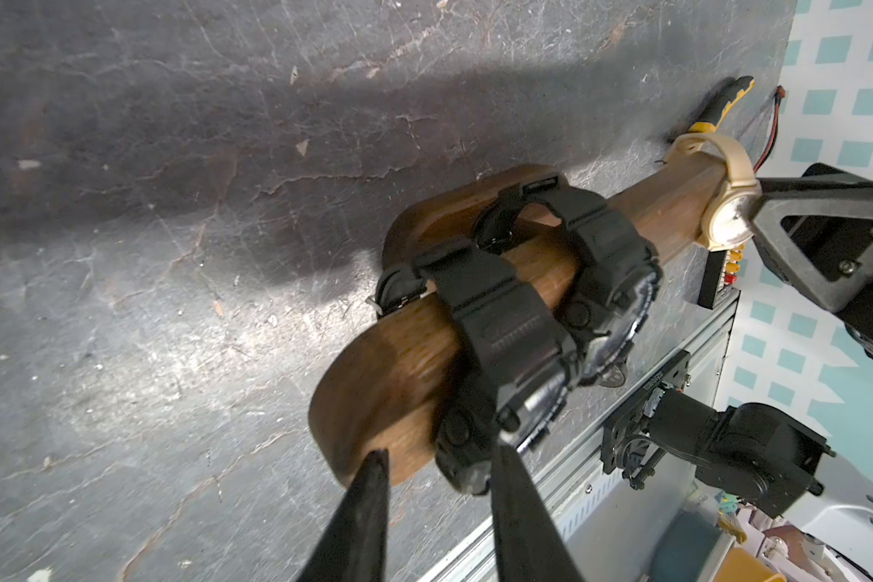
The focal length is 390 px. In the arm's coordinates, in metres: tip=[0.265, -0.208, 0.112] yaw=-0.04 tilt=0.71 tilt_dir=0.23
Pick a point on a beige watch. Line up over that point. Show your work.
Beige watch: pixel (724, 230)
Spot straight below the gripper: (416, 450)
Gap right in the picture ≈ 0.216 m
Gap up in the picture ≈ 0.020 m
Picture right, in the arm's axes = (cos(yaw), sin(yaw)) = (cos(-0.04), sin(-0.04)) = (0.999, -0.040)
Picture up, in the arm's axes = (-sin(yaw), cos(yaw)) = (0.040, 0.999)
Move = gap right · picture right + gap up · picture up = 0.216 · (0.999, -0.040) + 0.020 · (0.040, 0.999) = (0.217, 0.011) m
Target = tip + move = (0.265, -0.208) + (0.217, 0.011) = (0.482, -0.197) m
Distance to move = √(0.217² + 0.011²) = 0.217 m
Lined up to begin with (within 0.02 m)? 0.217 ≥ 0.02, so no
